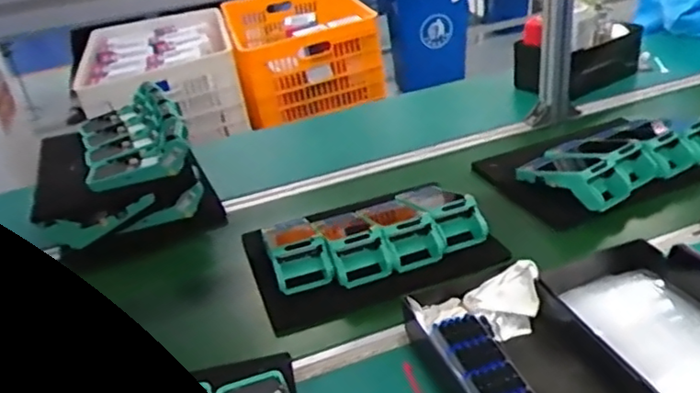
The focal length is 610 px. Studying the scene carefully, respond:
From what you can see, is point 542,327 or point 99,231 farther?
point 99,231

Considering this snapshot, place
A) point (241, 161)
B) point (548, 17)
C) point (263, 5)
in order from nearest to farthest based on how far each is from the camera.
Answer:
point (548, 17)
point (241, 161)
point (263, 5)

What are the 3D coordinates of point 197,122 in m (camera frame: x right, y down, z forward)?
(-0.422, -0.205, 1.701)

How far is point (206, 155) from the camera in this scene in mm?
1290

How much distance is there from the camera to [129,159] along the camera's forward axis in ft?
3.276

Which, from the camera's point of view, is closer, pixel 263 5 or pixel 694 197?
pixel 694 197

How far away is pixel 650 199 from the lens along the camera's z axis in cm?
96.4

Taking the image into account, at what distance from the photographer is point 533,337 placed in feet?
2.365

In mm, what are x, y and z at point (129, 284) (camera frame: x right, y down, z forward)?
(-316, 125, 877)

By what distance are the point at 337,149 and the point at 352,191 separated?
357 millimetres

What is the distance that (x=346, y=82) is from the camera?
2006 millimetres

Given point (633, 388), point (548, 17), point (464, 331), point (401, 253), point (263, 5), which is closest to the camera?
point (633, 388)

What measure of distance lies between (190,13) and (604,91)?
141.7cm

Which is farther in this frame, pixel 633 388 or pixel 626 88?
pixel 626 88

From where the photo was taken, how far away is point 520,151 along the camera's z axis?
44.33 inches

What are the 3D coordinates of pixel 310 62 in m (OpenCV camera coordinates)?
(-0.123, -0.413, 1.894)

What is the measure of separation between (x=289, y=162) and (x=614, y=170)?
674 millimetres

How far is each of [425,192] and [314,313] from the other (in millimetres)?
337

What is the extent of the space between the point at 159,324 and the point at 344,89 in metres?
1.344

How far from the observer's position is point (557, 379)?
2.082 feet

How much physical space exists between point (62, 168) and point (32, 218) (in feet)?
0.397

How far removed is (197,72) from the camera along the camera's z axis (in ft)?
5.512

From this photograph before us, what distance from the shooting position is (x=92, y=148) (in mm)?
1068
